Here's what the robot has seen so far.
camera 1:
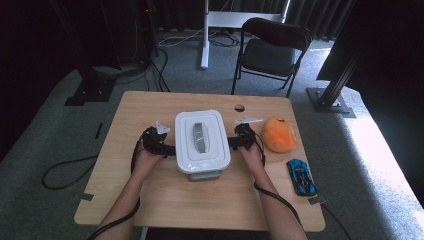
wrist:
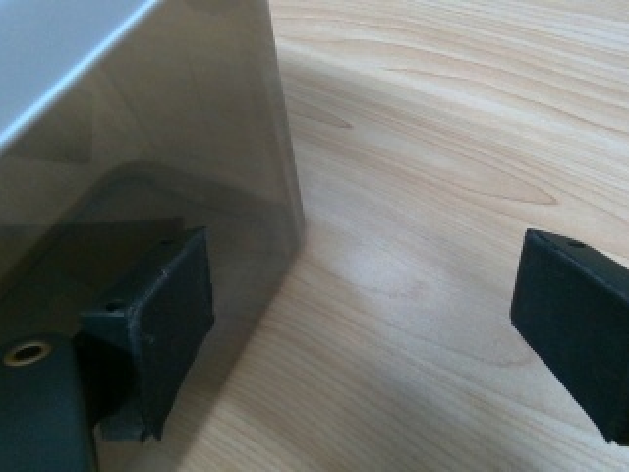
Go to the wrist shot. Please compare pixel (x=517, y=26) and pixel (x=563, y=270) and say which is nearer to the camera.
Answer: pixel (x=563, y=270)
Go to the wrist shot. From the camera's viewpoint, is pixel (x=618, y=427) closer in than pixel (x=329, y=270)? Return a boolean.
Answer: true
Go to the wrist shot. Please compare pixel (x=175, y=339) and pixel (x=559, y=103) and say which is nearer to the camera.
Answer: pixel (x=175, y=339)
